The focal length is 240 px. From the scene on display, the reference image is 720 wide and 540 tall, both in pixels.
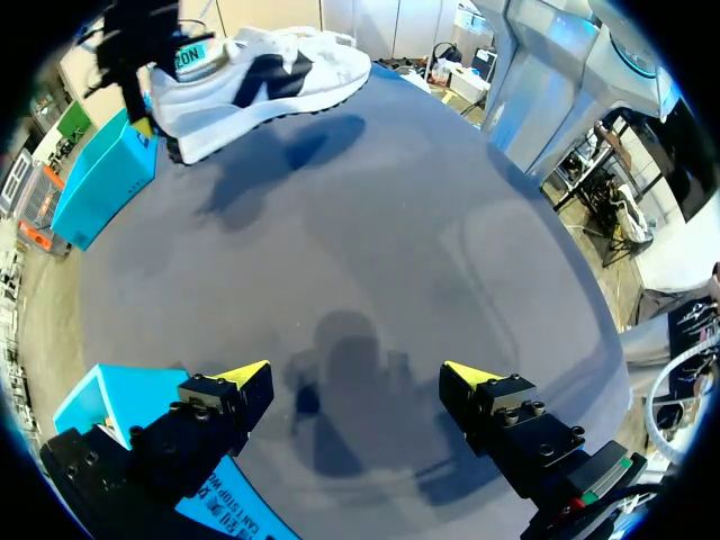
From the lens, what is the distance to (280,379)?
235 mm

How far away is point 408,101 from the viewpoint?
1.321 feet

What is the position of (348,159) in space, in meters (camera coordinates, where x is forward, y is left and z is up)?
(0.337, 0.016, 0.179)

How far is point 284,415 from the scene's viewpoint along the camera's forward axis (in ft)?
0.726

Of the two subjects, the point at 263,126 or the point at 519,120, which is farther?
the point at 519,120

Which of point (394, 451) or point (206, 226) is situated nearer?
point (394, 451)

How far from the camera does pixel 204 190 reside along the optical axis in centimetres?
31.8

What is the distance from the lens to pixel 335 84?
0.698 ft

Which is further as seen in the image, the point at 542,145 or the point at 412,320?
the point at 542,145

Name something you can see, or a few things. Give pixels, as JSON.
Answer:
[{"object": "shoe", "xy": [259, 79]}]

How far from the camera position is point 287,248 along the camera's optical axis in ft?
0.936

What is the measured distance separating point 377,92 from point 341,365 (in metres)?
0.532

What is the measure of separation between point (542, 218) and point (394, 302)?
31.3 centimetres

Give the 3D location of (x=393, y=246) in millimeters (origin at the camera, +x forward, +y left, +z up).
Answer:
(289, -43, 35)

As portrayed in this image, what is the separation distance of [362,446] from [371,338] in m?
0.126

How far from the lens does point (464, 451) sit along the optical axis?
0.677 feet

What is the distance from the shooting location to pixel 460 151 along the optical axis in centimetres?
35.4

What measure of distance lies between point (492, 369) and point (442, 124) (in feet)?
1.428
